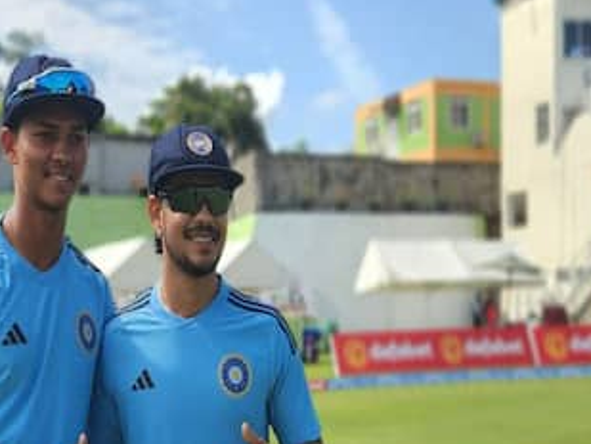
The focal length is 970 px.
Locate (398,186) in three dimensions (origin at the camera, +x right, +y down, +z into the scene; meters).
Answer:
(5.22, -1.74, 50.76)

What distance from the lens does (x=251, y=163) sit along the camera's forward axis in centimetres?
4653

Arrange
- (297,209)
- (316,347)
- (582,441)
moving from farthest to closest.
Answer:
(297,209)
(316,347)
(582,441)

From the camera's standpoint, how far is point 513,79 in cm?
5113

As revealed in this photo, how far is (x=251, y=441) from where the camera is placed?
9.41 ft

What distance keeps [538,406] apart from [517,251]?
1761cm

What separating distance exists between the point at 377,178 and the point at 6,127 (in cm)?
4728

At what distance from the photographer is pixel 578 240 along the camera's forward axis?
44498mm

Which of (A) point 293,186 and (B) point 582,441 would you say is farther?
(A) point 293,186

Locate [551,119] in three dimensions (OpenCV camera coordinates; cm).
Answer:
(1181, -465, 4708)

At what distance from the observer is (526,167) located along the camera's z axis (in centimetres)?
4889

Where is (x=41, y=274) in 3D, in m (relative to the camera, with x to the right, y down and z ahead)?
(-0.80, 0.16, 2.98)

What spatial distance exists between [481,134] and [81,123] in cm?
6144

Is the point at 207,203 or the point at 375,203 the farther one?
the point at 375,203

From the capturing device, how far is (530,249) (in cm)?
4830

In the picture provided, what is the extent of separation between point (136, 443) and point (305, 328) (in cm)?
2966

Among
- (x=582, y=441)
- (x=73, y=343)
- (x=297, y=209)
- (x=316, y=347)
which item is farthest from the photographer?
(x=297, y=209)

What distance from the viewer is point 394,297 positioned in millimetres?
45891

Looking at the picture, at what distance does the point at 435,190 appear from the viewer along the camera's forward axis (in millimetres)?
52085

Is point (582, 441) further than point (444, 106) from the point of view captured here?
No

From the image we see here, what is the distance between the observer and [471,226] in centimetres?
5223

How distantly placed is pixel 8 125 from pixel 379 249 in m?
32.9

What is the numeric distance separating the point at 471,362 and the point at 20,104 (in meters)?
25.1
